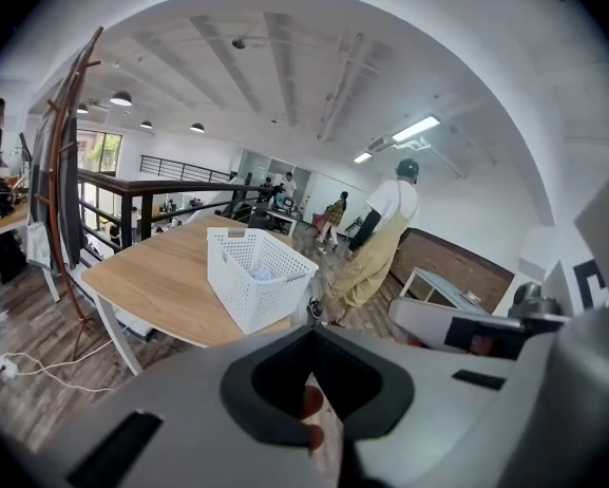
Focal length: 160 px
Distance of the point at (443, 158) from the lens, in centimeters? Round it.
216

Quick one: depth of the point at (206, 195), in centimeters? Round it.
463

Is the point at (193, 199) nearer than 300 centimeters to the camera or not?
No

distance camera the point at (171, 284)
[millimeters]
472

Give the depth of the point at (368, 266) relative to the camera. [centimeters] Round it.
114

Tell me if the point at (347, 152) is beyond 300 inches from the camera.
No

